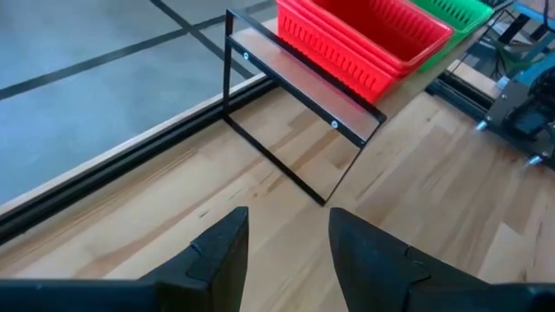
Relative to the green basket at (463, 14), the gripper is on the left.
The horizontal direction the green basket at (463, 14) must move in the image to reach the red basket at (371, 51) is left.
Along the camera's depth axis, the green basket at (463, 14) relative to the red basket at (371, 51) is farther.
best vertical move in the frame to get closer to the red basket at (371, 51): up
